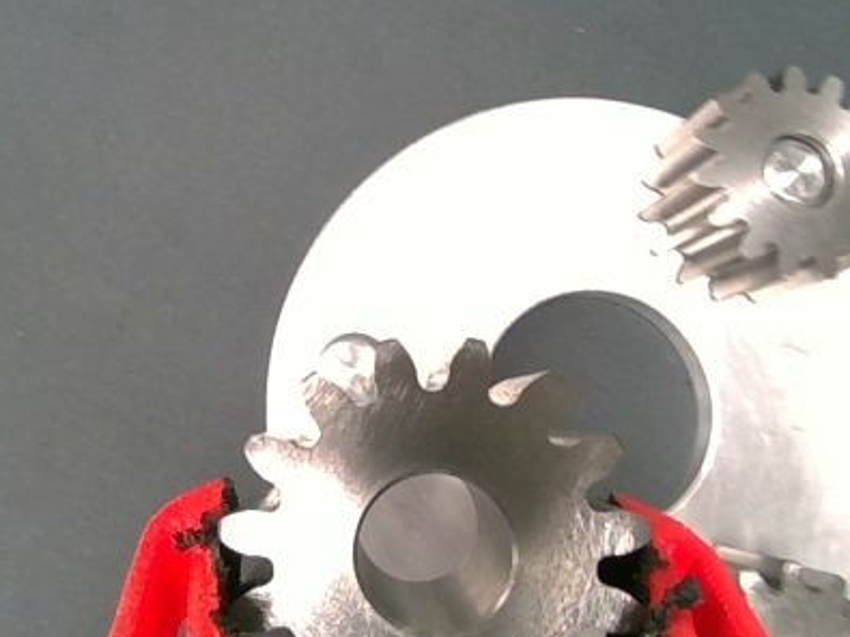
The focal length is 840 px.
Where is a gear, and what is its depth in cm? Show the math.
Position in the image: (769, 183)
Edges: (716, 97), (832, 275)
Size in pixels = √((832 − 716)² + (275 − 97)²) = 212 px
Real size ≈ 3.9 cm
Distance from the camera = focal length × real size / size in pixels = 840 × 3.9 / 212 = 15.5 cm
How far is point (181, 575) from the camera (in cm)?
8.0
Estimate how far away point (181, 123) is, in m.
0.179
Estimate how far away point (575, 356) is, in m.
0.177
